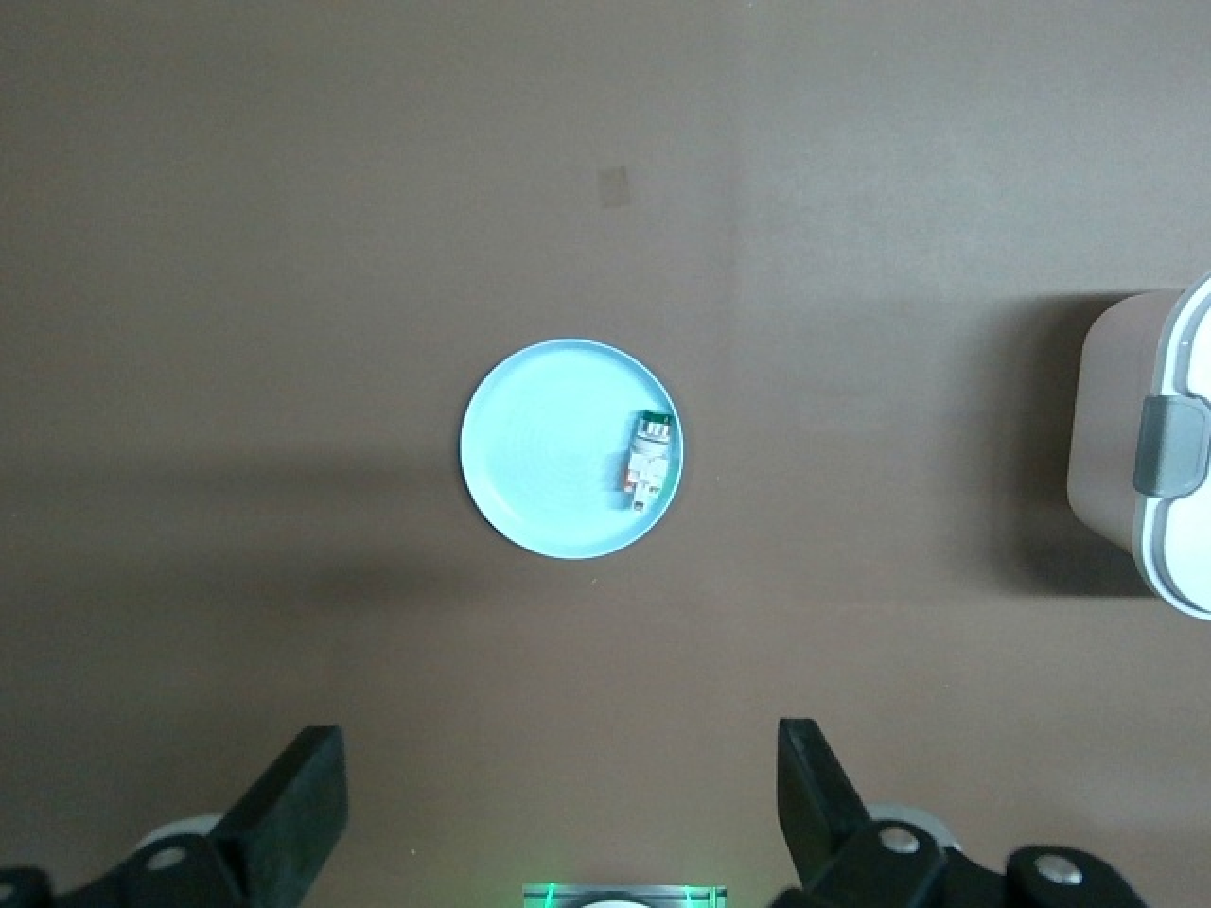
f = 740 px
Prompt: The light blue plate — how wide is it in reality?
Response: 18.6 cm

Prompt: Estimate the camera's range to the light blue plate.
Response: 61.9 cm

